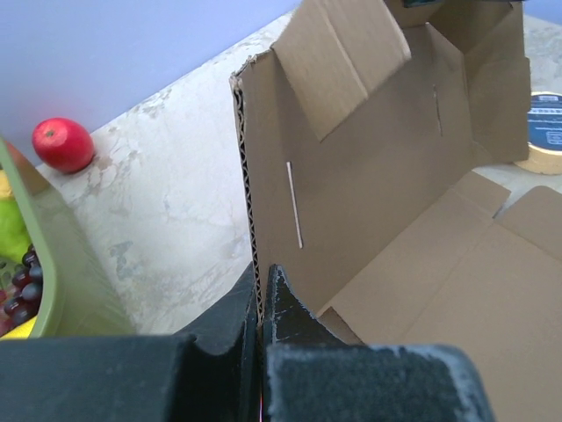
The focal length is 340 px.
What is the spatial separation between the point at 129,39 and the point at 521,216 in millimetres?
599

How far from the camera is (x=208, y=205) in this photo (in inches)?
18.16

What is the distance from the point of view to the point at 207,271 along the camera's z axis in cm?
40.9

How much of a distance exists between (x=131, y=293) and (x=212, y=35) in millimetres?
471

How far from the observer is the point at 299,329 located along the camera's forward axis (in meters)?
0.08

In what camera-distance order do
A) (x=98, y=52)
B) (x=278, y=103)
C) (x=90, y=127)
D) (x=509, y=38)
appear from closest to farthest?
(x=278, y=103), (x=509, y=38), (x=98, y=52), (x=90, y=127)

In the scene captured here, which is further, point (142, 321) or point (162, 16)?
point (162, 16)

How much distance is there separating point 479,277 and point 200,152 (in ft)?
1.31

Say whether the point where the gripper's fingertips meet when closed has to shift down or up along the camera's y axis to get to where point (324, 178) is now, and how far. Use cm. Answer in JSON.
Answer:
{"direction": "up", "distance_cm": 4.6}

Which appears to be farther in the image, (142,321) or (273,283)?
(142,321)

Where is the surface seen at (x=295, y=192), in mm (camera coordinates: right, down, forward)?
(5, -12, 194)

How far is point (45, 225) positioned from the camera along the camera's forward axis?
285 mm

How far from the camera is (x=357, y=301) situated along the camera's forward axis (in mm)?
291

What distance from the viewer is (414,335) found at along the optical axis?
312 millimetres

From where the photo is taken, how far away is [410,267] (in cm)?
33.3

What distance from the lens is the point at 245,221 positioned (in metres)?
0.44

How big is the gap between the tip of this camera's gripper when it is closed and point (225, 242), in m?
0.29

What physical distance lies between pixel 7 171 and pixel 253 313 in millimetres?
323

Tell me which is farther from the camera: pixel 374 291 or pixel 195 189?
pixel 195 189

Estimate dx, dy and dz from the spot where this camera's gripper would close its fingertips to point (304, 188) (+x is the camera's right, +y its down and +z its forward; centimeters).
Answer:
(1.8, -3.9, 5.2)

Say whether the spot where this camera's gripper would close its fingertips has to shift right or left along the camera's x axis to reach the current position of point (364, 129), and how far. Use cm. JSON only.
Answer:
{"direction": "right", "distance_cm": 6.3}

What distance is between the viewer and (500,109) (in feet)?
1.20

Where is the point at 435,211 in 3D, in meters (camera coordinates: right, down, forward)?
(0.162, -0.003, 0.373)

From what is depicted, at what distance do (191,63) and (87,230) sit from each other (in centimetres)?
35.2

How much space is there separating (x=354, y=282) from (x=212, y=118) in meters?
0.38

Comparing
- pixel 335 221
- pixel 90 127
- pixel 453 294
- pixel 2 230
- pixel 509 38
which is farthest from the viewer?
pixel 90 127

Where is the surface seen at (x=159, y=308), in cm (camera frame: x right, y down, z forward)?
(-14.7, 10.8, 39.2)
